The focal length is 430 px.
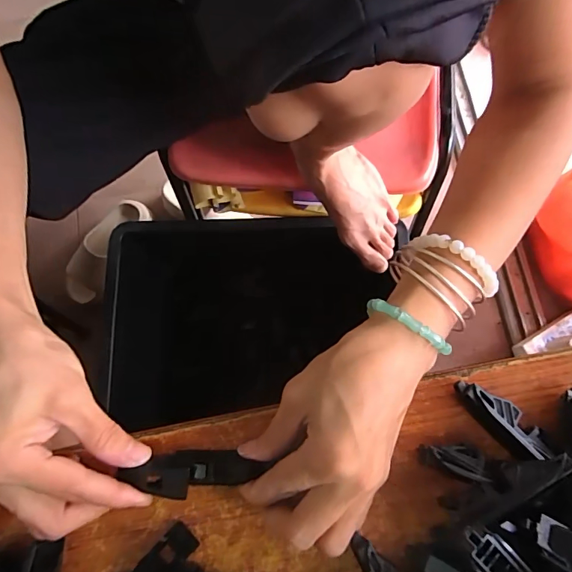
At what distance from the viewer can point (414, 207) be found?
59.8 cm

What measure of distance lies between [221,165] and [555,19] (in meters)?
0.378

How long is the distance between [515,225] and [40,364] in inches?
11.08

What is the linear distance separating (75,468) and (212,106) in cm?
42.1

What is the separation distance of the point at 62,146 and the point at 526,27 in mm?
413

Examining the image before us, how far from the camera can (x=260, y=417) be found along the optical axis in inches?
10.51

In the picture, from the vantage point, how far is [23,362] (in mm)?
224

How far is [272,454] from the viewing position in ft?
0.769

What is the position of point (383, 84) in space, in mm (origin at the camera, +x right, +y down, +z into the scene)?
(45, -92, 196)

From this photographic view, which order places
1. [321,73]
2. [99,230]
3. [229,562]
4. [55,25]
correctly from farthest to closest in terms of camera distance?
[99,230]
[55,25]
[229,562]
[321,73]

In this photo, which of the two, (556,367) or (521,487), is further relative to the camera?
(556,367)

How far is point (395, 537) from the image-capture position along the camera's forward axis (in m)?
0.248

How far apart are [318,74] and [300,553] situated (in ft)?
0.832

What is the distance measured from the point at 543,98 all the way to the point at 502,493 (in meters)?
0.222

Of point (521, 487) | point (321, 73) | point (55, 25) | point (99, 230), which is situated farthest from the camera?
point (99, 230)

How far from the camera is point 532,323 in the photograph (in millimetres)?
837

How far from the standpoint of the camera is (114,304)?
1.900 feet

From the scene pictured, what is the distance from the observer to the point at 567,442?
0.784 feet

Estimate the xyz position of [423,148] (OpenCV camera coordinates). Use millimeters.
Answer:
(167, -166, 514)

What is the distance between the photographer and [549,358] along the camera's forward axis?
0.267 m

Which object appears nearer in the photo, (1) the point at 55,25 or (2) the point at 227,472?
(2) the point at 227,472

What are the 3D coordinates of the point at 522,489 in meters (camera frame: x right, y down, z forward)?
(0.127, 0.109, 0.219)

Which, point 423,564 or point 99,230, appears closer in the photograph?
point 423,564
